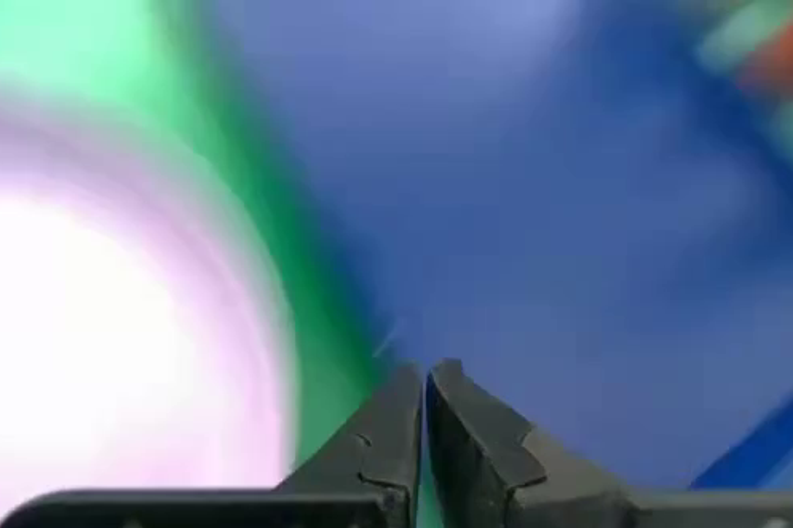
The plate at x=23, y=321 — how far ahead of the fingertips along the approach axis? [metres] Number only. 0.065
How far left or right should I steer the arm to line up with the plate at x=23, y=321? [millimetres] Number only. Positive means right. -132
